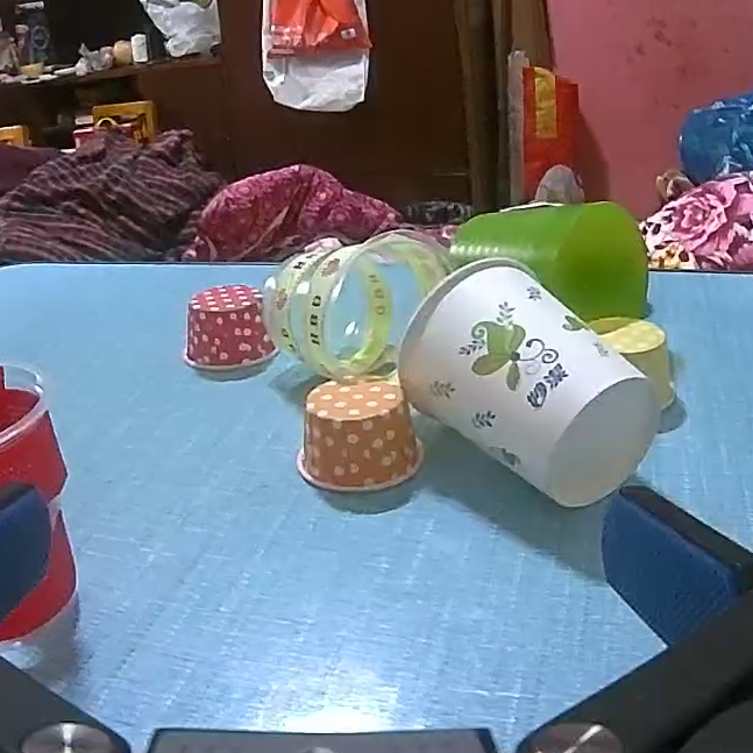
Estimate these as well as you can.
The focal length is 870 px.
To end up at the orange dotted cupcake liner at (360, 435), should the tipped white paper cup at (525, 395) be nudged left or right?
left
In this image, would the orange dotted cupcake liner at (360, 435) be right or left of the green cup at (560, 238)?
left
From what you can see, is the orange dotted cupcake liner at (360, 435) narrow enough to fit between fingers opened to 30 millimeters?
nope
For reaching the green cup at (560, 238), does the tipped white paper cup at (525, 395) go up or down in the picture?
up
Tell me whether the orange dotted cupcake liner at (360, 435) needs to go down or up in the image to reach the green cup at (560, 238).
up
